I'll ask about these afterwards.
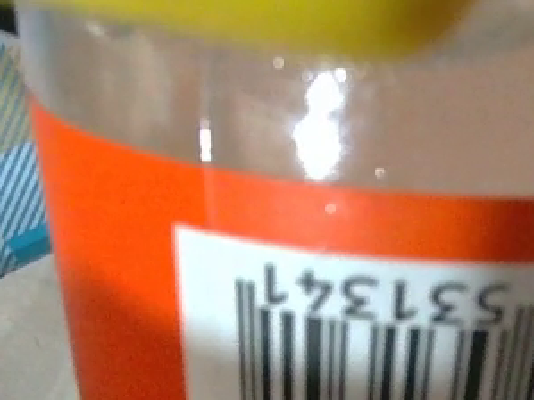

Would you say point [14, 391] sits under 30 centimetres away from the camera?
No.
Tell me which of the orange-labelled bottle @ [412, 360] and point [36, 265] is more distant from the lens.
Point [36, 265].
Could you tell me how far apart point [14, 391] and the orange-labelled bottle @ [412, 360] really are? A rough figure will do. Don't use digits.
Fifty-seven centimetres.
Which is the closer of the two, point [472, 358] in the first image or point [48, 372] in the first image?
Point [472, 358] in the first image.
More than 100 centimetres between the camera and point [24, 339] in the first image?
No.
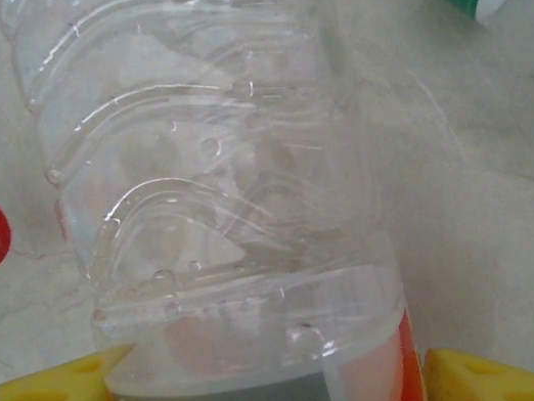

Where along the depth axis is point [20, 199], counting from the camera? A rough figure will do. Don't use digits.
Fifteen centimetres.
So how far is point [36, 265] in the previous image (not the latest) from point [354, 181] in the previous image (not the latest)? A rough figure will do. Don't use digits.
Sixty-six centimetres.
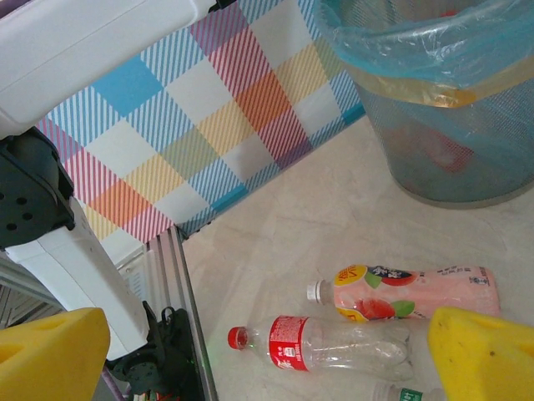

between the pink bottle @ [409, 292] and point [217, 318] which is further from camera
Point [217, 318].
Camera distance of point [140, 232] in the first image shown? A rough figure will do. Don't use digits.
Five centimetres.
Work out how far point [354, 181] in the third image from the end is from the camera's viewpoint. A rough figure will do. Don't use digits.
Four centimetres.
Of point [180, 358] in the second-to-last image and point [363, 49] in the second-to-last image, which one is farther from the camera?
Point [363, 49] in the second-to-last image.
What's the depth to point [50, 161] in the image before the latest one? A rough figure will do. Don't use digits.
Fourteen centimetres.
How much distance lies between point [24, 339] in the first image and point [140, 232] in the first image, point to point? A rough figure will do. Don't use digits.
Fifty-nine centimetres.
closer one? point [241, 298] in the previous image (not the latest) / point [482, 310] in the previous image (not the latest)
Point [241, 298] in the previous image (not the latest).
